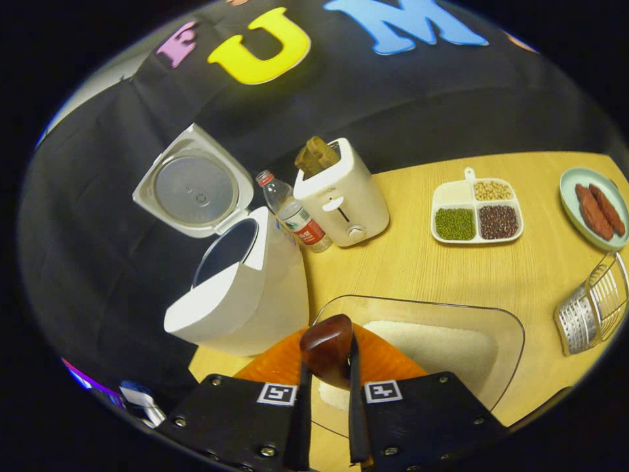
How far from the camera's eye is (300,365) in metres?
0.087

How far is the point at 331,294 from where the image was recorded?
364 millimetres

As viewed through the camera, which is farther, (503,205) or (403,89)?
(403,89)

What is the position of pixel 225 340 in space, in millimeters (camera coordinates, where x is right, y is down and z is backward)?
(-111, 142, -210)

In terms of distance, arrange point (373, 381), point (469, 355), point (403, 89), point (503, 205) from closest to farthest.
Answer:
point (373, 381) < point (469, 355) < point (503, 205) < point (403, 89)

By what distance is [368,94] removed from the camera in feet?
1.307

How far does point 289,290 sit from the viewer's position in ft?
0.965

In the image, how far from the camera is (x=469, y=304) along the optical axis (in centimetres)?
20.4

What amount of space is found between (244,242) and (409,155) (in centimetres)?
48.7

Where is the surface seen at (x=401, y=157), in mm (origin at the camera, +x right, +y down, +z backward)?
(240, -253, -516)

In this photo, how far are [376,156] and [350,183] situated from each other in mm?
316

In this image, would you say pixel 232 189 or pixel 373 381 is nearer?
pixel 373 381

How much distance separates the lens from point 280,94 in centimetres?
46.2

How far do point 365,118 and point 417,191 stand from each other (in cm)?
26.4

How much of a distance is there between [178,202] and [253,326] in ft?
1.105

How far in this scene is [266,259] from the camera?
281 millimetres

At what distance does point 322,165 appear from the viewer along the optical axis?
13.94 inches

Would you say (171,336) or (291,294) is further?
(171,336)

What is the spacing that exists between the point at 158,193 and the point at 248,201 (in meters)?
0.207

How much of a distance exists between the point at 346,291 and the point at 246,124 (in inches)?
24.75

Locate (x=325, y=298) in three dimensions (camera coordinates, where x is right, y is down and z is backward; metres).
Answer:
(0.018, 0.128, -0.365)

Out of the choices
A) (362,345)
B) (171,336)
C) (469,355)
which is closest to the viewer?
(362,345)

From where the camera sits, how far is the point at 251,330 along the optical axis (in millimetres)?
218
